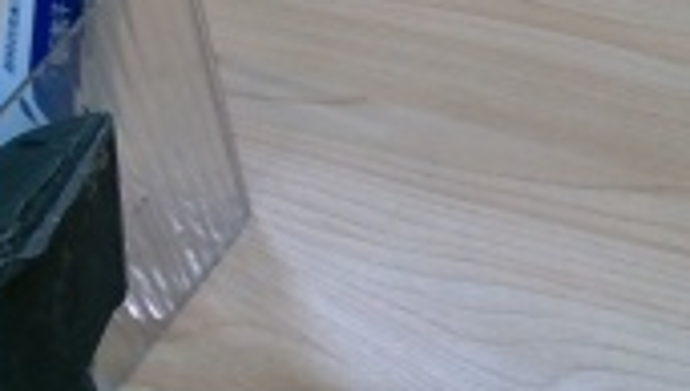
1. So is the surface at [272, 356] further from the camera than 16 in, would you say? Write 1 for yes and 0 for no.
0
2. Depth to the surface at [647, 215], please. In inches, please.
10.5 in.
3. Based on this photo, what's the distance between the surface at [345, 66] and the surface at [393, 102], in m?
0.027 m.
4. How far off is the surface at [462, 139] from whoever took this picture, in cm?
29.6 cm.
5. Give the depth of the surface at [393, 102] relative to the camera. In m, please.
0.310 m.
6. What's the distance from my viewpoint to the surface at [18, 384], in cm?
7.2 cm.
